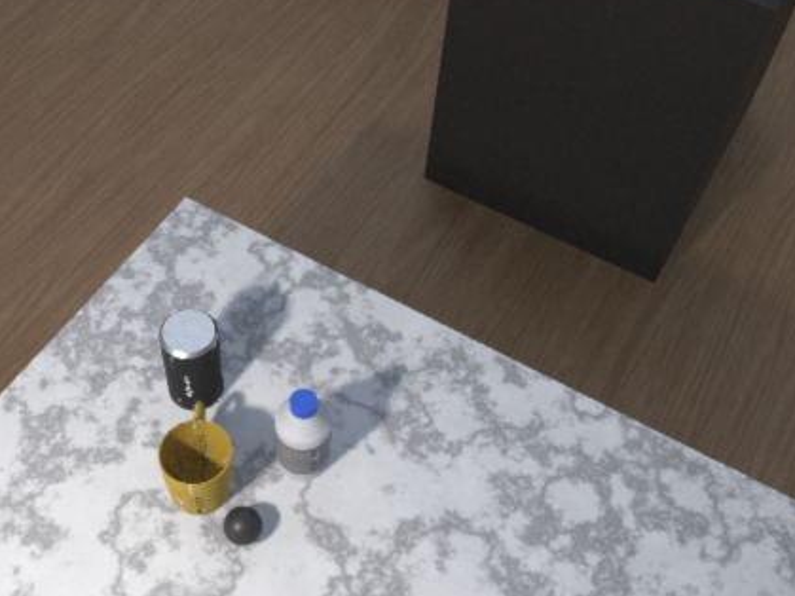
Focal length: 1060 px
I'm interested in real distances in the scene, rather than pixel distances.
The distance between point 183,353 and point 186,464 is 13.8 cm.
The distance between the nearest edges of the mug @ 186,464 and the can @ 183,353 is 1.8 cm.
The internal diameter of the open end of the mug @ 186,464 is 7.5 cm.
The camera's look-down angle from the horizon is 53 deg.
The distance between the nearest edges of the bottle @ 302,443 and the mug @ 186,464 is 5.1 cm.
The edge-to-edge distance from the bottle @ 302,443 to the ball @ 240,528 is 6.2 cm.
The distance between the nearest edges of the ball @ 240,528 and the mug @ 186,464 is 1.8 cm.
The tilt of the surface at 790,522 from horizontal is 0 deg.
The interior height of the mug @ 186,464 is 8.1 cm.
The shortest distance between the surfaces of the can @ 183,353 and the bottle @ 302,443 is 9.2 cm.
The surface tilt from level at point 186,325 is 0 deg.
